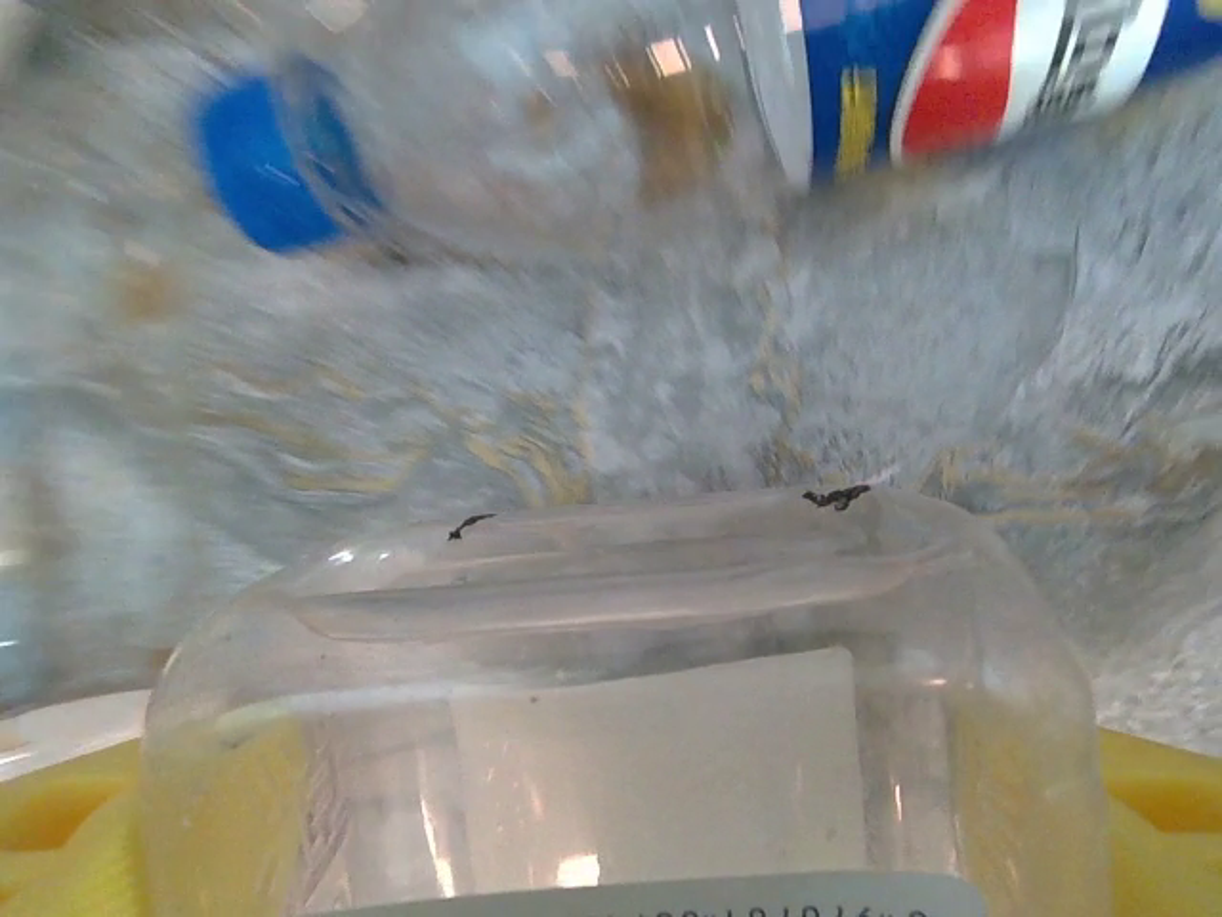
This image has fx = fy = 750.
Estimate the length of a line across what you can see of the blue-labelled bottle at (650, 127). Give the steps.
Real size ~ 13.3 cm
Edge pixels: (197, 127), (1028, 127)
Size in the image = 1028 - 197 = 831 px
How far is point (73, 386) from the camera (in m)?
0.174
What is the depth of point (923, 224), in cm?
14.5
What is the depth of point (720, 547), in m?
0.148
